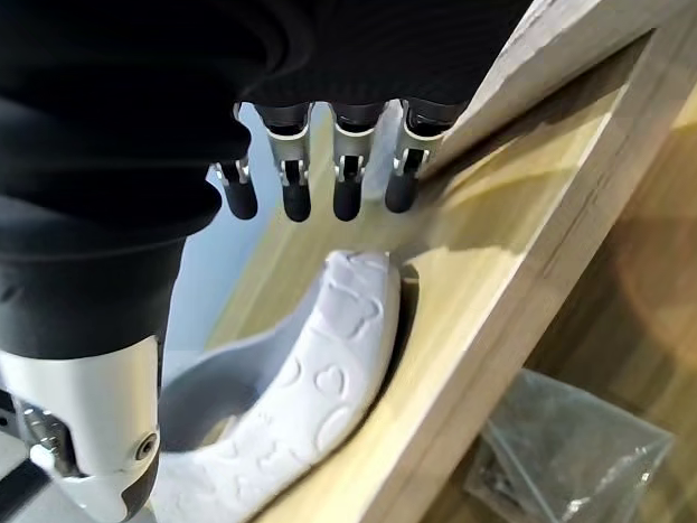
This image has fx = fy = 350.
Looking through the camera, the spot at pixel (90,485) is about 76 millimeters away.
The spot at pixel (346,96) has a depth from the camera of 81 millimeters.
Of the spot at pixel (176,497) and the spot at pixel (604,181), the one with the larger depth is the spot at pixel (176,497).
